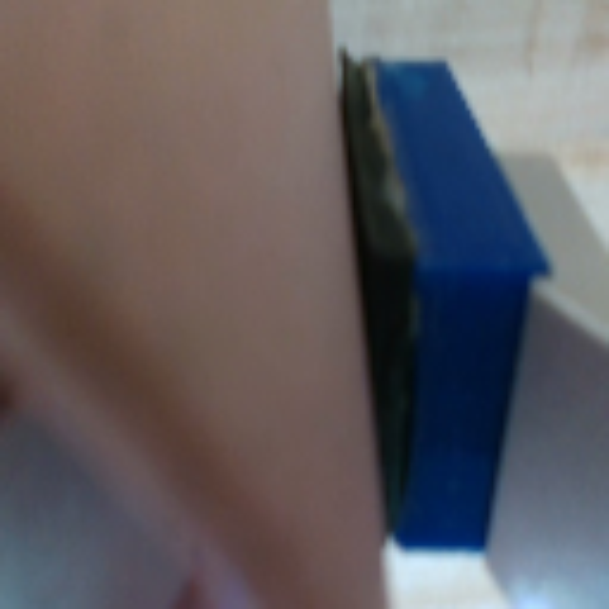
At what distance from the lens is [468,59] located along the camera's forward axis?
0.143 meters

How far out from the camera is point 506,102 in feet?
0.490

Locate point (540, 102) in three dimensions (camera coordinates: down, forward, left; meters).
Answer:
(-0.038, 0.151, -0.060)

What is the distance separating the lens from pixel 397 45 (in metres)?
0.138

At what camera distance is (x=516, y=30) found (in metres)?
0.141

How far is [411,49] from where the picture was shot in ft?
0.458

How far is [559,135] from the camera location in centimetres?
15.5

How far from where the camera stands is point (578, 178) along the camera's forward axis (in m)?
0.161

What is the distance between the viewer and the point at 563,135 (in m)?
0.155

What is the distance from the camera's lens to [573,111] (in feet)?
0.503
